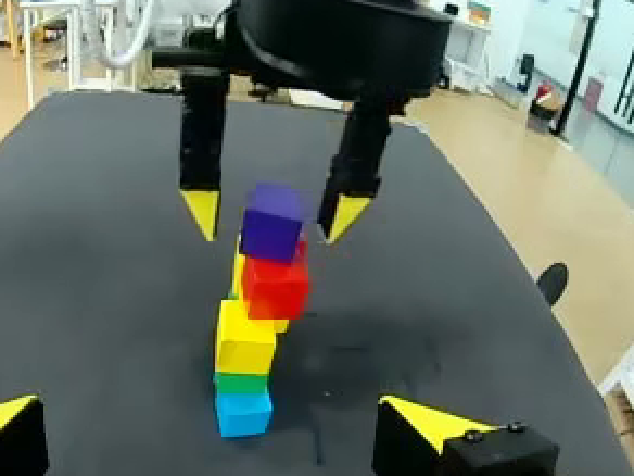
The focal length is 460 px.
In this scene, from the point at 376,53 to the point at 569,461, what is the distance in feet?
1.187

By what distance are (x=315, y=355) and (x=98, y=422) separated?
17.2 cm

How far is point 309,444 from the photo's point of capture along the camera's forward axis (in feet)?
0.945

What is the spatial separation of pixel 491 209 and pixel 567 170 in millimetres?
1485

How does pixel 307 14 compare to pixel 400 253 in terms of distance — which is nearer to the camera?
pixel 307 14

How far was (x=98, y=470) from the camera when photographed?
0.232 m

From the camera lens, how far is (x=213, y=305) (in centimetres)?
37.2

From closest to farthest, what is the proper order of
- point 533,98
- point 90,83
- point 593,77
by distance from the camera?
point 90,83
point 593,77
point 533,98

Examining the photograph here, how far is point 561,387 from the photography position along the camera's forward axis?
38.0 cm

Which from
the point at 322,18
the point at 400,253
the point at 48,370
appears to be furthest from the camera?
the point at 400,253

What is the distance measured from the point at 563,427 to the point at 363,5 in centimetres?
38.2

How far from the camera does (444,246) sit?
1.724 ft

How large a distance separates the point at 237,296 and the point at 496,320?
285mm

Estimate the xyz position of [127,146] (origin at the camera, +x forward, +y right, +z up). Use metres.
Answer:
(0.562, -0.248, 0.123)

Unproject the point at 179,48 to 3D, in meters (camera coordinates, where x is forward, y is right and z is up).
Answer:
(0.184, -0.058, 0.084)

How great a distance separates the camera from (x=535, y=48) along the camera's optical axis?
14.358ft

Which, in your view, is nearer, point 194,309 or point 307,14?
point 307,14

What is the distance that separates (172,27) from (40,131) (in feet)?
11.766

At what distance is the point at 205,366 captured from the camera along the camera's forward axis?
0.321 m

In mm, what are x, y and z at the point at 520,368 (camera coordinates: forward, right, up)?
(390, 195, -118)

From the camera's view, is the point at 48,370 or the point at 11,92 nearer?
the point at 48,370

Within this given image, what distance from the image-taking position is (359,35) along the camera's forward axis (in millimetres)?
128

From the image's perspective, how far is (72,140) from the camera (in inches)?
21.73
